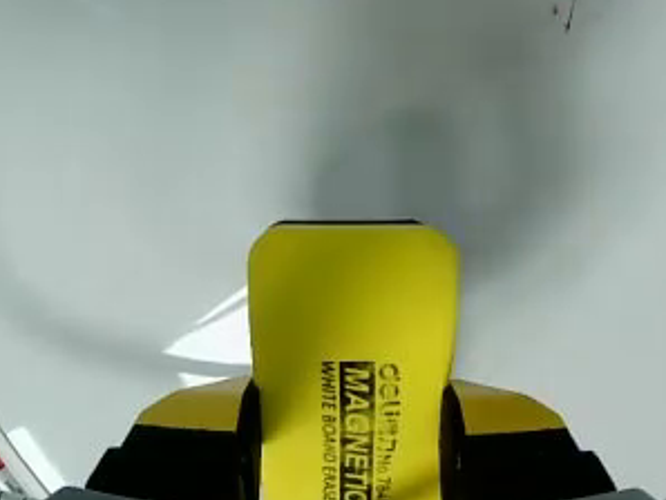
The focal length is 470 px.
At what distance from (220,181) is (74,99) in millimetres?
73

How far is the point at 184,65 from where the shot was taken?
0.527 ft

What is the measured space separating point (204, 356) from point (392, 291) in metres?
0.100

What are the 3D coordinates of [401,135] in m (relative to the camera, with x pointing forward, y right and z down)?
(0.163, 0.024, -0.041)

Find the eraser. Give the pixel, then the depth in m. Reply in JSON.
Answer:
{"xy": [349, 351], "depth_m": 0.110}

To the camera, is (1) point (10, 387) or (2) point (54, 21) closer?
(2) point (54, 21)

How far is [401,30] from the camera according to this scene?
0.157 metres

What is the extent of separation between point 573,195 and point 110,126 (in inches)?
7.18

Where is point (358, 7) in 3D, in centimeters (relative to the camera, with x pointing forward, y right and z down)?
(15.6, 0.9, -8.8)

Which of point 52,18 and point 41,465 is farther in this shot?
point 41,465

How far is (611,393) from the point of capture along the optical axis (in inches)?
7.07

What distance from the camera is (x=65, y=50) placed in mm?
160

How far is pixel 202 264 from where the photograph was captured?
0.566 ft

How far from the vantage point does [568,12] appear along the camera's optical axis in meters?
0.153

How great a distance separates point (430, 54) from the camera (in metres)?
0.158

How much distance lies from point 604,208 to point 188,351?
17.4cm

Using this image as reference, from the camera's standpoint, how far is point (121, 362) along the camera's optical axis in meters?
0.180

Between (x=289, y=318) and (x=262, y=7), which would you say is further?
(x=262, y=7)
